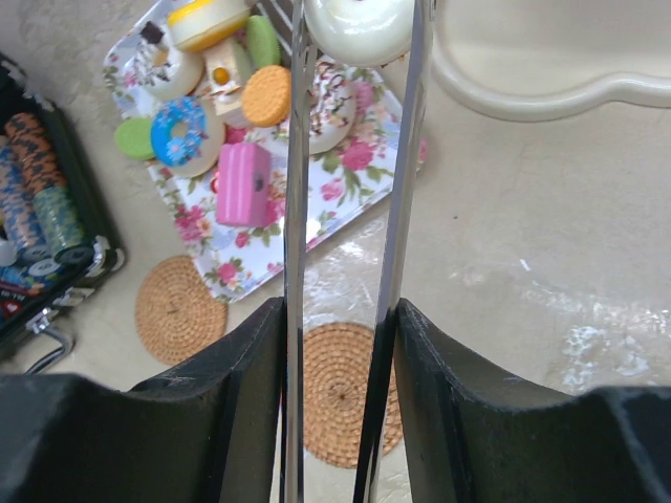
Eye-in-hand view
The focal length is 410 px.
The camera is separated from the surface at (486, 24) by 29.6 centimeters.
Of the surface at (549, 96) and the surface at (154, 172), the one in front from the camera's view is the surface at (549, 96).
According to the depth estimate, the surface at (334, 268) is 32.8 centimeters from the camera.
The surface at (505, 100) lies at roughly 28.0 centimeters from the camera.
